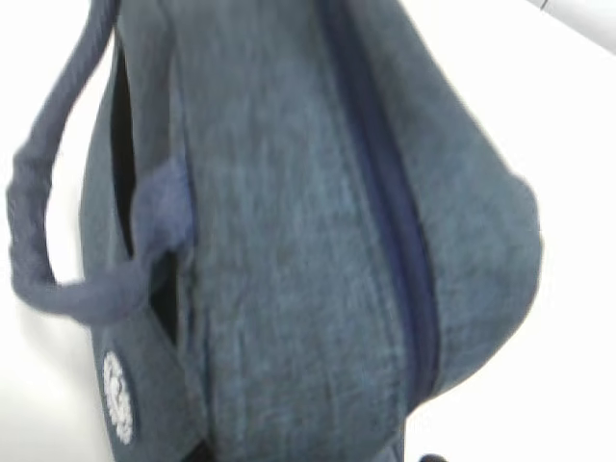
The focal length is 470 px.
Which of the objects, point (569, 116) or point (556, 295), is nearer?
point (556, 295)

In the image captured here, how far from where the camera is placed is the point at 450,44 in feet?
1.821

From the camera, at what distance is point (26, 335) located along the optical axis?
10.71 inches

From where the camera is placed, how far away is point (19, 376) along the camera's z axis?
0.851 feet

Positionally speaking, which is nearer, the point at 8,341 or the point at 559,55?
the point at 8,341

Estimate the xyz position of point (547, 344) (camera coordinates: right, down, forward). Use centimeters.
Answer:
(17.1, 9.2, 34.2)

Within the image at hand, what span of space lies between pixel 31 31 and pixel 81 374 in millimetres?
302

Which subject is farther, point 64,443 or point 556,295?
point 556,295

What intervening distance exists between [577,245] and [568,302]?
0.072m

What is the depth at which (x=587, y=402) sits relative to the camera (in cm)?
31.8

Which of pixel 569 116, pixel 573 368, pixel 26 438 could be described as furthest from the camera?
pixel 569 116

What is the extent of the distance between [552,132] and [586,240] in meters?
0.139

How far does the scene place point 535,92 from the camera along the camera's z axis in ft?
1.762

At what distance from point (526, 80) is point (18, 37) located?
20.21 inches

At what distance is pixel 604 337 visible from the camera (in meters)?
0.357

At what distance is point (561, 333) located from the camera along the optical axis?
0.351 m

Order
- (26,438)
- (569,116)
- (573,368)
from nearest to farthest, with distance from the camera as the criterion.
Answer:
(26,438) < (573,368) < (569,116)

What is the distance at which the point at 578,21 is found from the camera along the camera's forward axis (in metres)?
0.589

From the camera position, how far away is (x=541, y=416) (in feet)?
1.004

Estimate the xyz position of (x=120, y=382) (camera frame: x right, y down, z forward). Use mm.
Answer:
(-74, 66, 188)

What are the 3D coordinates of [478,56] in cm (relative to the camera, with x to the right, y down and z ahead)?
(19.9, -18.5, 55.4)
